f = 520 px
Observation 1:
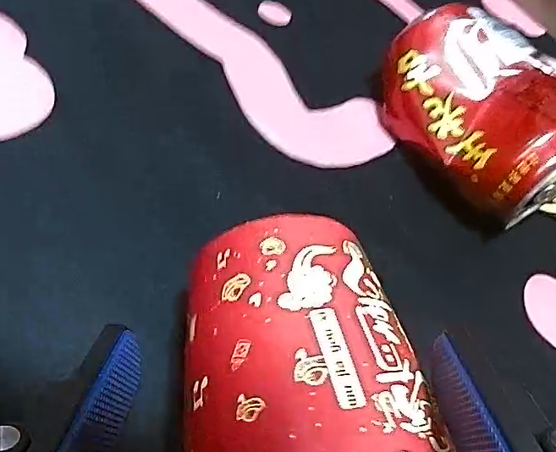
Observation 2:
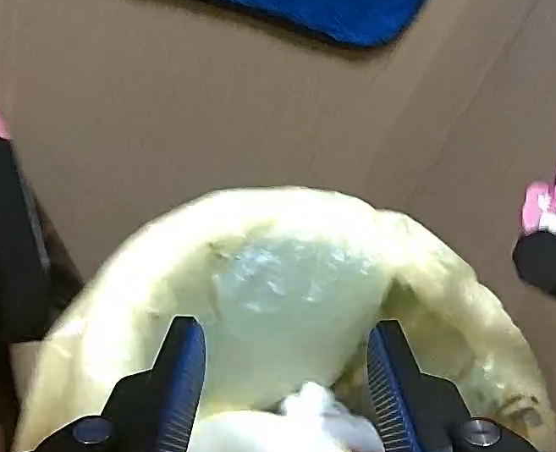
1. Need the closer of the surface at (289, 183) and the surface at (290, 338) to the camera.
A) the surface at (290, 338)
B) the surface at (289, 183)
A
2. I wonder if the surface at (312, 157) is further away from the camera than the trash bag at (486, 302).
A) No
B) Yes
B
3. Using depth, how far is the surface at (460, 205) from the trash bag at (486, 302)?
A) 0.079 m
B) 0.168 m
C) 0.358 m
B
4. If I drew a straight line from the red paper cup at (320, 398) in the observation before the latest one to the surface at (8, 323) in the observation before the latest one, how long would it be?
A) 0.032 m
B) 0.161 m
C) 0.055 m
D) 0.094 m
D
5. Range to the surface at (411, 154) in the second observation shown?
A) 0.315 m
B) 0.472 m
B
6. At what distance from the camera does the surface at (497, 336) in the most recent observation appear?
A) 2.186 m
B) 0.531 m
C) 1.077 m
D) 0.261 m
D
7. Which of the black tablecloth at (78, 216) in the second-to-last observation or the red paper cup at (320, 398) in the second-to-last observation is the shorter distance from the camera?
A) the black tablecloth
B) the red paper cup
B
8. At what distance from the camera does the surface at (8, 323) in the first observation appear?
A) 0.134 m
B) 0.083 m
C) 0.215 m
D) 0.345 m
A
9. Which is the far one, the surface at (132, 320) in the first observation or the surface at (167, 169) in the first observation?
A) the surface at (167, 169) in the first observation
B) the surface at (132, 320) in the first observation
A
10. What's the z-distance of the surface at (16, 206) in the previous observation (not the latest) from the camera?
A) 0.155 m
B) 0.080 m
A
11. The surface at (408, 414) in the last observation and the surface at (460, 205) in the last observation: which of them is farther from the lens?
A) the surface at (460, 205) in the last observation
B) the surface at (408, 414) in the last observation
A
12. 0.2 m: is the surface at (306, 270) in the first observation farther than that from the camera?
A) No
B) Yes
A
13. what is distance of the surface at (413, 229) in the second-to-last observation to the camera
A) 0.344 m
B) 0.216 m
B
